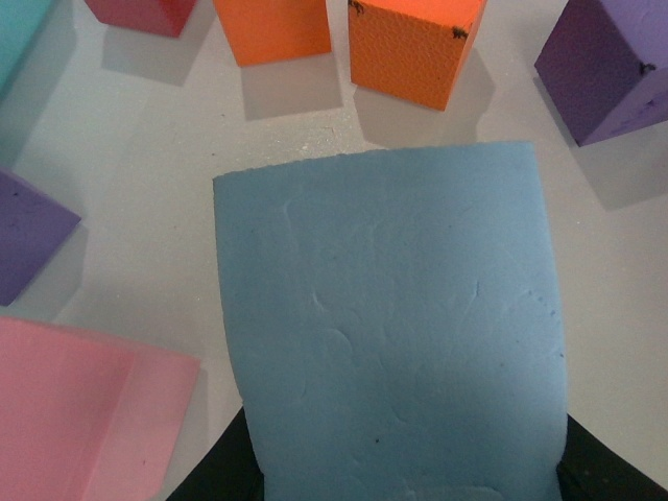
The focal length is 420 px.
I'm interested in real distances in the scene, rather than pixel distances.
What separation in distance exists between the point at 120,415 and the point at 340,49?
232 mm

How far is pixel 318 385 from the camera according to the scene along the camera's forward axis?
0.206 ft

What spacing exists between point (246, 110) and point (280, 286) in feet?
0.70

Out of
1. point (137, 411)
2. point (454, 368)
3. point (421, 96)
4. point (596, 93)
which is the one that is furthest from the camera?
point (421, 96)

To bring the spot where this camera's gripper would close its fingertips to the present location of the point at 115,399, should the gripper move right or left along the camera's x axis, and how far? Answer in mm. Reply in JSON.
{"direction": "left", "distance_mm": 84}

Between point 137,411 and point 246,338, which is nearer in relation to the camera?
point 246,338

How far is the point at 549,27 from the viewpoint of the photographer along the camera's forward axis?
256 mm

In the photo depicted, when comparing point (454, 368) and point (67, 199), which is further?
point (67, 199)

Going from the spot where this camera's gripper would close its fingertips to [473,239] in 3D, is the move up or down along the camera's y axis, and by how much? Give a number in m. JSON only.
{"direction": "up", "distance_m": 0.025}

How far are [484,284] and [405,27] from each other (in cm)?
17.4

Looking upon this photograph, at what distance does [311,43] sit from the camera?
0.817 ft

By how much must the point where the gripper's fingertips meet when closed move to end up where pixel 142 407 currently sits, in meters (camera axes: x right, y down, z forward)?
(-0.082, 0.036, 0.060)

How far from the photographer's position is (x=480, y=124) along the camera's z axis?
240 mm

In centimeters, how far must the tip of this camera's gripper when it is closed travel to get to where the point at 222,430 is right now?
13.3

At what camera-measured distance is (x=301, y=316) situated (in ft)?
0.21

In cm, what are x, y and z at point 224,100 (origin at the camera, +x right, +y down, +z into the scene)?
(-6.8, -9.6, 25.6)

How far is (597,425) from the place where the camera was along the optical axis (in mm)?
191

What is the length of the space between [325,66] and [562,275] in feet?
0.60

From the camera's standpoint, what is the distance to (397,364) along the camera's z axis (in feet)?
0.20

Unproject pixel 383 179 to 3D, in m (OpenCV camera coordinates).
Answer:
(0.008, -0.012, 0.065)

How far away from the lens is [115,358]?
148mm

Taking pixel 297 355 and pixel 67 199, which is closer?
pixel 297 355

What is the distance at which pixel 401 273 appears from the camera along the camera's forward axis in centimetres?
6.3

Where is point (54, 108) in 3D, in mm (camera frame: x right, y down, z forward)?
(-179, -94, 263)

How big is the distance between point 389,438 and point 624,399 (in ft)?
0.62

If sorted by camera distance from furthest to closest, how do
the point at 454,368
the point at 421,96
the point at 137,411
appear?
the point at 421,96
the point at 137,411
the point at 454,368

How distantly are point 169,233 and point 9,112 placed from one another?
145 mm
